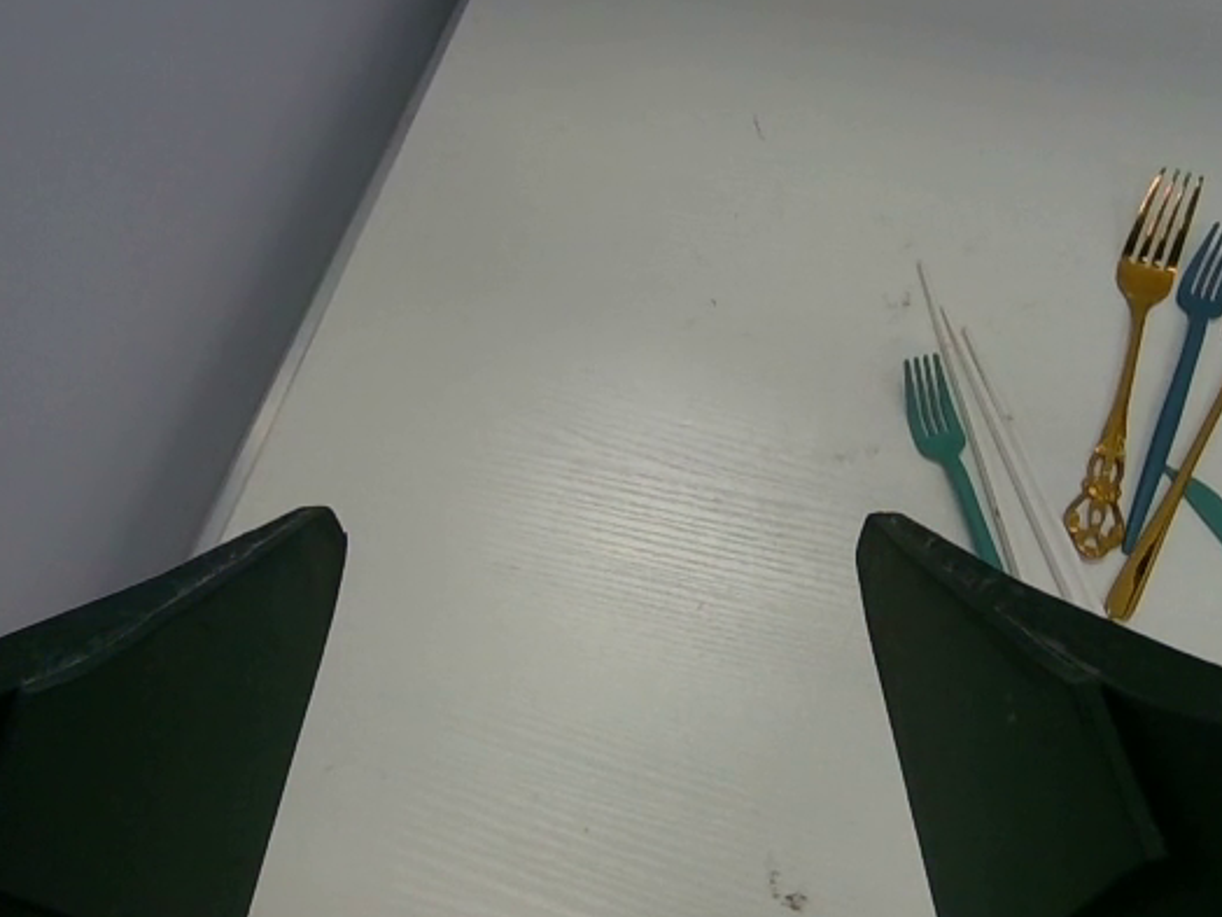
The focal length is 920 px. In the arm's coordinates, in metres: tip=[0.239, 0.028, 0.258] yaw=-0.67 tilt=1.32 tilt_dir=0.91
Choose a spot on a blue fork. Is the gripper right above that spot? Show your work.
Blue fork: pixel (1204, 292)
Spot straight below the gripper: (653, 726)
Error right in the image ≈ 0.271 m
Error up in the image ≈ 0.199 m
Image right, in the arm's axes = (cos(yaw), sin(yaw)) = (cos(-0.67), sin(-0.67)) = (0.784, -0.621)
Image up, in the arm's axes = (-sin(yaw), cos(yaw)) = (0.621, 0.784)
Move = error right × image right + error up × image up = 0.271 × (0.784, -0.621) + 0.199 × (0.621, 0.784) = (0.336, -0.012) m
Goal = tip + move = (0.239, 0.028) + (0.336, -0.012) = (0.575, 0.016) m
Distance to move = √(0.336² + (-0.012)²) = 0.336 m
Lined up (within 0.02 m)? 0.336 ≥ 0.02, so no
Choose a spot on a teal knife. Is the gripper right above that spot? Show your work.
Teal knife: pixel (1204, 498)
Spot straight below the gripper: (653, 726)
Error right in the image ≈ 0.244 m
Error up in the image ≈ 0.094 m
Image right, in the arm's axes = (cos(yaw), sin(yaw)) = (cos(-0.67), sin(-0.67)) = (0.784, -0.621)
Image up, in the arm's axes = (-sin(yaw), cos(yaw)) = (0.621, 0.784)
Move = error right × image right + error up × image up = 0.244 × (0.784, -0.621) + 0.094 × (0.621, 0.784) = (0.250, -0.078) m
Goal = tip + move = (0.239, 0.028) + (0.250, -0.078) = (0.489, -0.050) m
Distance to move = √(0.250² + (-0.078)²) = 0.262 m
Lined up (within 0.02 m)? 0.262 ≥ 0.02, so no
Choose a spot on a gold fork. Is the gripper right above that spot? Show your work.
Gold fork: pixel (1157, 236)
Spot straight below the gripper: (653, 726)
Error right in the image ≈ 0.255 m
Error up in the image ≈ 0.232 m
Image right, in the arm's axes = (cos(yaw), sin(yaw)) = (cos(-0.67), sin(-0.67)) = (0.784, -0.621)
Image up, in the arm's axes = (-sin(yaw), cos(yaw)) = (0.621, 0.784)
Move = error right × image right + error up × image up = 0.255 × (0.784, -0.621) + 0.232 × (0.621, 0.784) = (0.344, 0.024) m
Goal = tip + move = (0.239, 0.028) + (0.344, 0.024) = (0.583, 0.052) m
Distance to move = √(0.344² + 0.024²) = 0.345 m
Lined up (within 0.02 m)? 0.345 ≥ 0.02, so no
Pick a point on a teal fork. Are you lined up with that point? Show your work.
Teal fork: pixel (938, 435)
Spot straight below the gripper: (653, 726)
Error right in the image ≈ 0.132 m
Error up in the image ≈ 0.128 m
Image right, in the arm's axes = (cos(yaw), sin(yaw)) = (cos(-0.67), sin(-0.67)) = (0.784, -0.621)
Image up, in the arm's axes = (-sin(yaw), cos(yaw)) = (0.621, 0.784)
Move = error right × image right + error up × image up = 0.132 × (0.784, -0.621) + 0.128 × (0.621, 0.784) = (0.183, 0.018) m
Goal = tip + move = (0.239, 0.028) + (0.183, 0.018) = (0.422, 0.046) m
Distance to move = √(0.183² + 0.018²) = 0.184 m
Lined up (within 0.02 m)? 0.184 ≥ 0.02, so no
